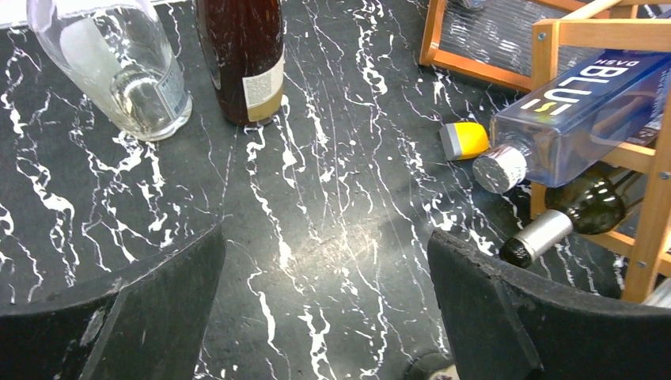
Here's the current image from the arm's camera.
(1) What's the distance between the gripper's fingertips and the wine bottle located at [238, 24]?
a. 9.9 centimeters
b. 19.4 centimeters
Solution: b
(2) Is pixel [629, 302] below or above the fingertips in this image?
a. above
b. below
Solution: b
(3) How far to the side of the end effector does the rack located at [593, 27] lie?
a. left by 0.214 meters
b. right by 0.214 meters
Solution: b
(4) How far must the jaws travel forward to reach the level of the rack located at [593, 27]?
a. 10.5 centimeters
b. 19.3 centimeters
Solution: b
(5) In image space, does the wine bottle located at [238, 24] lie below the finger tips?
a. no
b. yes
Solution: a
